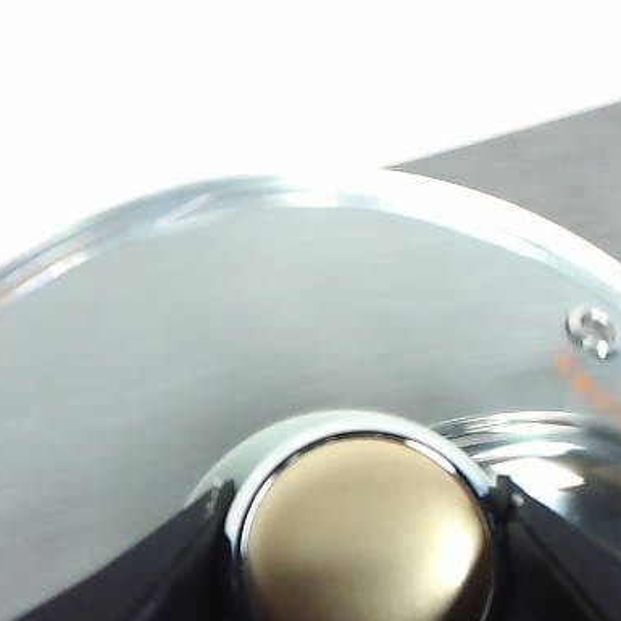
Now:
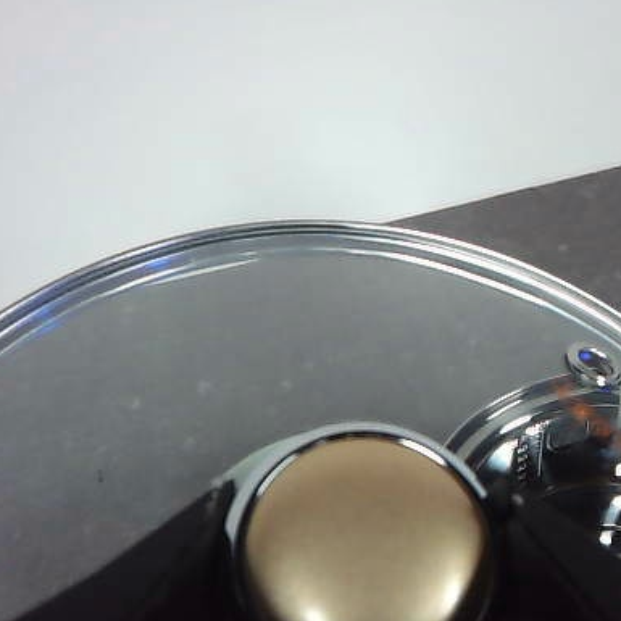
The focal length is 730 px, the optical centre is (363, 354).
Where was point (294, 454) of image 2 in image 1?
moved
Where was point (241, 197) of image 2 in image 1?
[48, 185]
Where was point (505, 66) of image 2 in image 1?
[357, 25]
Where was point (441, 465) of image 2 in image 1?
moved
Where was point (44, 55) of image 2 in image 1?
out of view
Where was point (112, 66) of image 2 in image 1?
out of view
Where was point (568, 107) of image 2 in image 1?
[431, 71]
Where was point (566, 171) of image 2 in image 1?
[433, 143]
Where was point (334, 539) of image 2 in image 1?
moved
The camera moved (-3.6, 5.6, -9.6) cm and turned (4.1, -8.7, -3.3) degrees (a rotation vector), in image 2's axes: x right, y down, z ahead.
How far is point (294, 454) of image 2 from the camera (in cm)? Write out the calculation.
In image 1: it moved, so can't triangulate
Depth ≈ 11.4 cm
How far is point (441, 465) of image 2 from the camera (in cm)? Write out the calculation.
In image 1: it moved, so can't triangulate
Depth ≈ 11.4 cm
